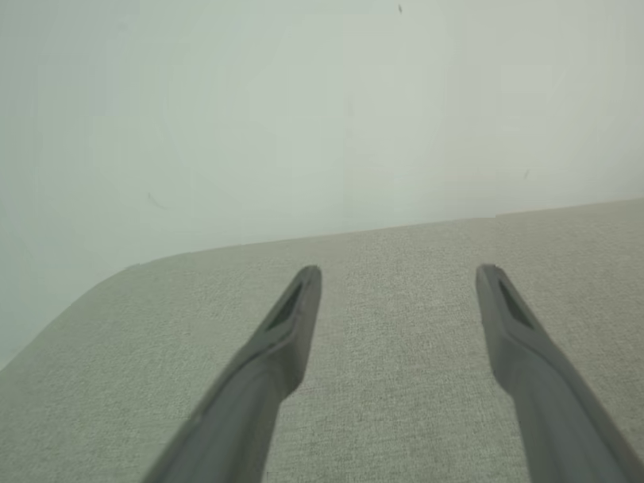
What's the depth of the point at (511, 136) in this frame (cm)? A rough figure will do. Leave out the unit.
58
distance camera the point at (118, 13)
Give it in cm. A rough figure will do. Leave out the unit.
57
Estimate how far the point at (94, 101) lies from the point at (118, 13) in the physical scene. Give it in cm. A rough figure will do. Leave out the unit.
13
